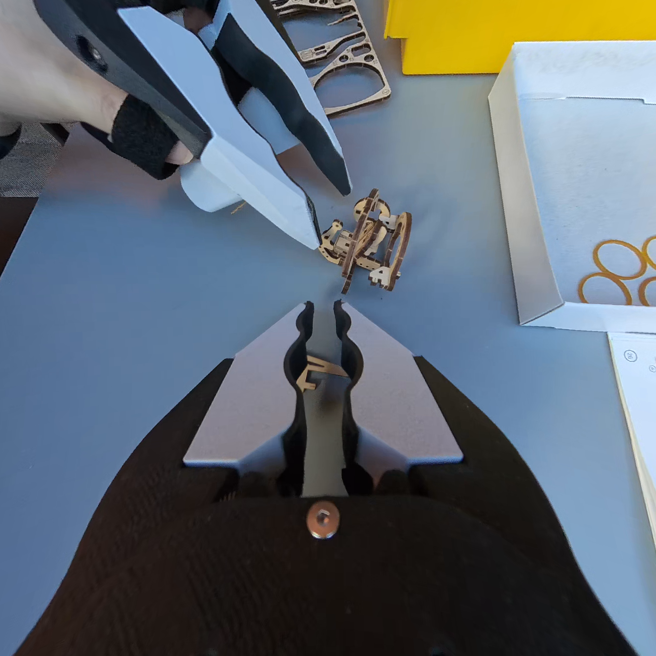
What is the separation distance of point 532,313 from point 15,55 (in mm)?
258

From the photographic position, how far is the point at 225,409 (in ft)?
0.251

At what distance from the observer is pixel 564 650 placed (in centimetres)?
3.7

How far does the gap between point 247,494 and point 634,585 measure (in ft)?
0.604

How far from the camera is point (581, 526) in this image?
0.130m

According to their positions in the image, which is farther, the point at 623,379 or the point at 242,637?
the point at 623,379

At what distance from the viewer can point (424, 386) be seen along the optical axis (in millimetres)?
84

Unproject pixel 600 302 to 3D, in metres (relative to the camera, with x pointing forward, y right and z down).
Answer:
(0.160, 0.159, -0.015)

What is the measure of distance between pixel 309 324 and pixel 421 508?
0.287 feet

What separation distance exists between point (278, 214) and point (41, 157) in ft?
5.699

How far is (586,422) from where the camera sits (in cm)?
14.3

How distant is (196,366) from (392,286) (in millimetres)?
120

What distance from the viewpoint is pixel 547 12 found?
0.181 meters

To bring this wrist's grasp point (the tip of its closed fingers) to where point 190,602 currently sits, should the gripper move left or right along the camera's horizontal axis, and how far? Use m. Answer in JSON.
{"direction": "left", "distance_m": 0.019}

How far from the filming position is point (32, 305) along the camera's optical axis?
17.5 cm

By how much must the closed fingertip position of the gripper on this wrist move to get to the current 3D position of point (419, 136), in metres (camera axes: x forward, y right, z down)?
(0.051, 0.069, -0.128)

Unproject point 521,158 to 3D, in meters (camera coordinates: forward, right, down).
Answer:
(0.160, 0.112, -0.098)

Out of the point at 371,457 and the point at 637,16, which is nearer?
the point at 371,457

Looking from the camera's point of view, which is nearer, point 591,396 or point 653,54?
point 591,396

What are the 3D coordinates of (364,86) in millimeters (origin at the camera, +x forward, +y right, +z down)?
(221, 29, -194)

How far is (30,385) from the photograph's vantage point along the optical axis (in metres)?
0.160

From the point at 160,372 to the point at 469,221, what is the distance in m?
0.214

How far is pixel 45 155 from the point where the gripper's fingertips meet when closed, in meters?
1.748

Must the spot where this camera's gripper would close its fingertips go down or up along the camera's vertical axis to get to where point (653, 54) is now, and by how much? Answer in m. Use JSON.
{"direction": "up", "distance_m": 0.165}

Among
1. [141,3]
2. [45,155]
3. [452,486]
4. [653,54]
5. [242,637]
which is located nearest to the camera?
[242,637]

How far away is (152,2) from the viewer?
101 mm

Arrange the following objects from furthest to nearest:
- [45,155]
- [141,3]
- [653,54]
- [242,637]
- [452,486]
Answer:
[45,155]
[653,54]
[141,3]
[452,486]
[242,637]
